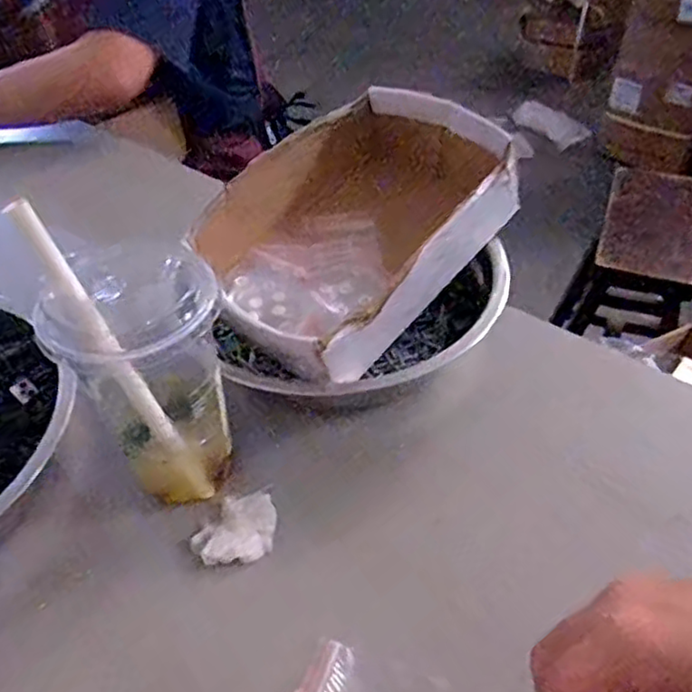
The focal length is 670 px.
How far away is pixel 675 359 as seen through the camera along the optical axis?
0.87 metres

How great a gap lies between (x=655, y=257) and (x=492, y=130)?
0.73m

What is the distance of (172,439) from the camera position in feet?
1.35

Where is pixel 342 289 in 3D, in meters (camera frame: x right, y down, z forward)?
(-0.002, -0.043, 0.513)

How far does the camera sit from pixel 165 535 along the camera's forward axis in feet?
1.42

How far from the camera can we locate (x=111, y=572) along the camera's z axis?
0.42m

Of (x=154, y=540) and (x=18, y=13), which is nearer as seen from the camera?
(x=154, y=540)

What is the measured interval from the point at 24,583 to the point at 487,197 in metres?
0.39

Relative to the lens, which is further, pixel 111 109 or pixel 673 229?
pixel 673 229

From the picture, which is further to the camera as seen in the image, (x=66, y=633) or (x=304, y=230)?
(x=304, y=230)

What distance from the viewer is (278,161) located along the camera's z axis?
1.726ft

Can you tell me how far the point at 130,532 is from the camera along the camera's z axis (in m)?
0.43

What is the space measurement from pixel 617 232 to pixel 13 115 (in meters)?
0.93

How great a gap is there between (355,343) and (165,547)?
182 mm

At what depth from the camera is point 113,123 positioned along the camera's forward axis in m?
0.83

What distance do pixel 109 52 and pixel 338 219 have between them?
442 mm

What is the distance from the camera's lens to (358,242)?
52.3 centimetres

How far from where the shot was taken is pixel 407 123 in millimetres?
546

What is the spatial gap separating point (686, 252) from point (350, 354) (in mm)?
805

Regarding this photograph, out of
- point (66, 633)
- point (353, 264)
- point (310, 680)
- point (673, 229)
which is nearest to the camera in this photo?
point (310, 680)

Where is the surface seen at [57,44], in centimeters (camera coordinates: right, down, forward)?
(-33.5, -35.0, 78.1)

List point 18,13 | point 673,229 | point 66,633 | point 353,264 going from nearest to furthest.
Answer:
point 66,633 → point 353,264 → point 18,13 → point 673,229

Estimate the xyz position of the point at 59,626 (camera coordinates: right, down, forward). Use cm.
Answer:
(-17.0, 16.6, 39.9)
